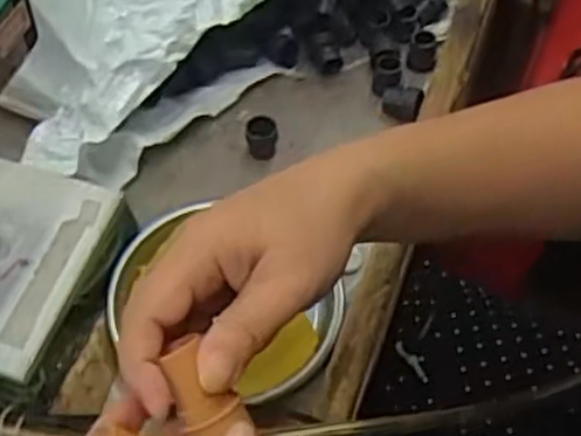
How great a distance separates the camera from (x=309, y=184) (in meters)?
0.36

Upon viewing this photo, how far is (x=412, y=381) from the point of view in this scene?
56.8 centimetres

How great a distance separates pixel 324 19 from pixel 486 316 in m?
0.23

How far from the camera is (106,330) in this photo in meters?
0.49

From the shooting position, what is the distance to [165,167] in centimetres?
55.1

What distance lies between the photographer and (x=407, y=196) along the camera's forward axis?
1.246 ft

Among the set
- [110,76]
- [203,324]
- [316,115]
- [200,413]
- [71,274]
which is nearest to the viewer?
[200,413]

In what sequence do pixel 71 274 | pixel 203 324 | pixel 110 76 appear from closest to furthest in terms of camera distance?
pixel 203 324, pixel 71 274, pixel 110 76

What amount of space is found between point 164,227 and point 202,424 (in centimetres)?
20.1

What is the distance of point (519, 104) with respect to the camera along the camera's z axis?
0.42 metres

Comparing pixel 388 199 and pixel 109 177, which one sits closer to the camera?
pixel 388 199

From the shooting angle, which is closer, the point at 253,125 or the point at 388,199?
the point at 388,199

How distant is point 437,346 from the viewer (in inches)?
22.53

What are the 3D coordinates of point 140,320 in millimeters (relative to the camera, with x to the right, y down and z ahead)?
(-57, 39, 327)

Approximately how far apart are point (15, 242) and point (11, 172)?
5.0 cm

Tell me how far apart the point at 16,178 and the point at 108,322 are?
3.96 inches

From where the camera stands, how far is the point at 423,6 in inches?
23.83

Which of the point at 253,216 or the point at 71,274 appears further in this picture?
the point at 71,274

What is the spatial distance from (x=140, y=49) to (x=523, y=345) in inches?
12.05

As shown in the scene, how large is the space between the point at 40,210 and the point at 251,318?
0.20 metres

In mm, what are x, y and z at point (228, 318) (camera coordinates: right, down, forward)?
(-24, 39, 336)

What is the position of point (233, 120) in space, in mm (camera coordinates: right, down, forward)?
(-38, -65, 577)

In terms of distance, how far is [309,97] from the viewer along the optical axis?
0.59m
